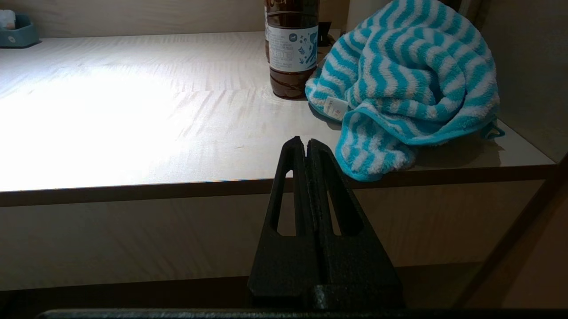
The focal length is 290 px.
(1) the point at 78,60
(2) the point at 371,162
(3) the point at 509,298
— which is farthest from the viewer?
(1) the point at 78,60

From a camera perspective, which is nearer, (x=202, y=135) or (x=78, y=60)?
(x=202, y=135)

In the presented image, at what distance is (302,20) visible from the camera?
343mm

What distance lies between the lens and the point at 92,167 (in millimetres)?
292

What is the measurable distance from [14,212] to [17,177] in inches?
1.35

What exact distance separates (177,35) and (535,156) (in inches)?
28.42

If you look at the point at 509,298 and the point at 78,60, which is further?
the point at 78,60

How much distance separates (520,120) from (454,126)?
0.138 metres

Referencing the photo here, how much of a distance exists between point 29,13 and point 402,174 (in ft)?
2.867

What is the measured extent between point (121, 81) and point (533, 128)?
572 millimetres

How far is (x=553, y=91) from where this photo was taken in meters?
0.282

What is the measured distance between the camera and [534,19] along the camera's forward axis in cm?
29.6

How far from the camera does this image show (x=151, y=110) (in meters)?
0.386

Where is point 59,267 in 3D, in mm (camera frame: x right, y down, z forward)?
(-269, 127, 336)

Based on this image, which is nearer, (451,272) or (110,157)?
(110,157)

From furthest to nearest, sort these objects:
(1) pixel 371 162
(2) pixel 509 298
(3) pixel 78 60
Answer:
(3) pixel 78 60 > (2) pixel 509 298 > (1) pixel 371 162

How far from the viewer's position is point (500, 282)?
391 mm

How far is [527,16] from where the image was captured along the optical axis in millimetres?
303

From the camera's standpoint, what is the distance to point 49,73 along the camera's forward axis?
502 mm

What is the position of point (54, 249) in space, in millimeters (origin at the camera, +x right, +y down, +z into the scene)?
(-257, 99, 316)

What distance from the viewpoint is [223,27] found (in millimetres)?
691

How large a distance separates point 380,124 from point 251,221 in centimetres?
16.5

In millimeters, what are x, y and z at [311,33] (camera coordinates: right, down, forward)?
(33, -160, 355)
